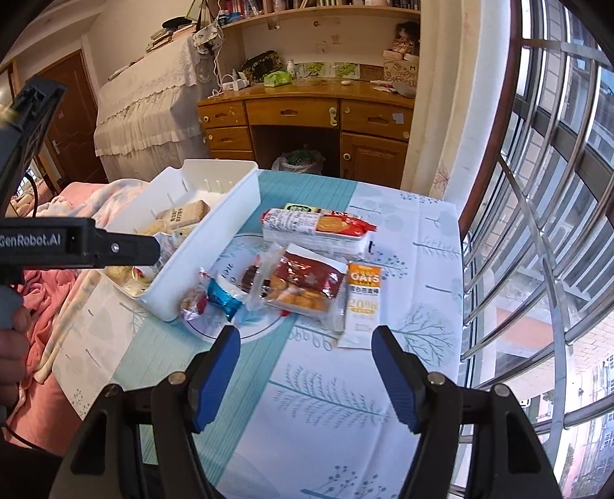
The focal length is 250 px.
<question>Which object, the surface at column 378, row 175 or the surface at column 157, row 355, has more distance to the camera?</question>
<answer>the surface at column 378, row 175</answer>
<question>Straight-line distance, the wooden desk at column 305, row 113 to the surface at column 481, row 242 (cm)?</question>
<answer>approximately 85.1 centimeters</answer>
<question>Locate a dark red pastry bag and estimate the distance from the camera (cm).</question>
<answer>column 305, row 281, 27.6 centimeters</answer>
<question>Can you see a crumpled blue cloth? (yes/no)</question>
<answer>no</answer>
